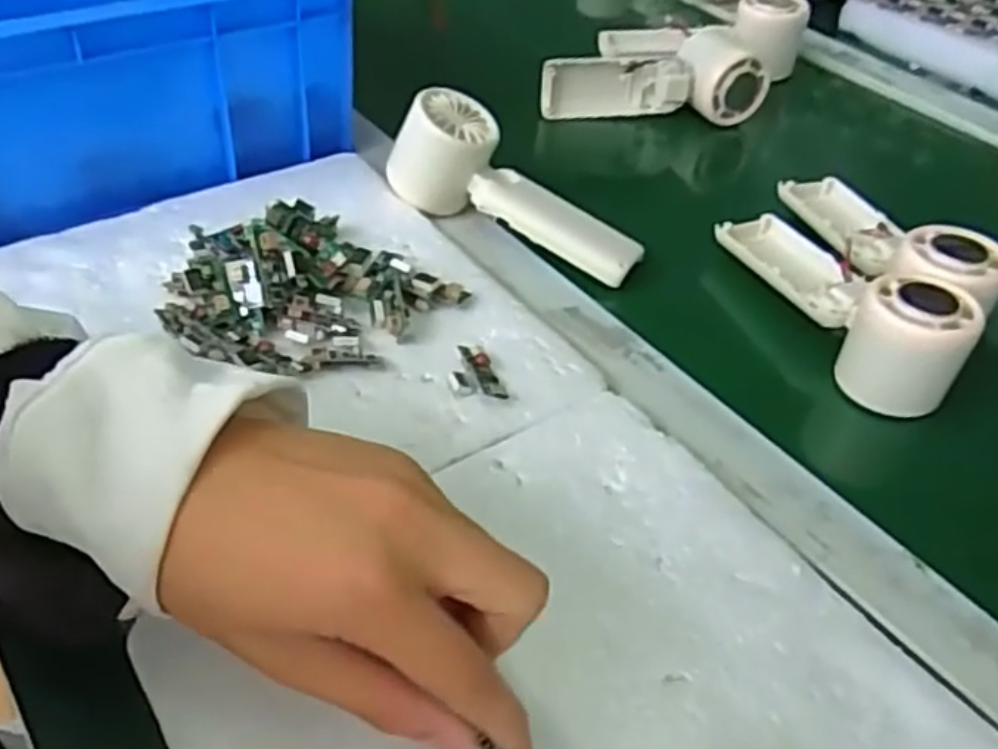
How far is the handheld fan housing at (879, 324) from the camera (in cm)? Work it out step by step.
Endpoints: (715, 227), (983, 332)
Physical size ≈ 15.9 cm
Size in pixels = √((983 − 715)² + (332 − 227)²) = 288 px
Focal length ≈ 860 px
Distance = focal length × physical size / size in pixels = 860 × 15.9 / 288 = 47.5 cm
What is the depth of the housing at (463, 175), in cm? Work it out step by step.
Endpoints: (398, 131), (643, 253)
Physical size ≈ 16.6 cm
Size in pixels = √((643 − 398)² + (253 − 131)²) = 274 px
Distance = focal length × physical size / size in pixels = 860 × 16.6 / 274 = 52.1 cm
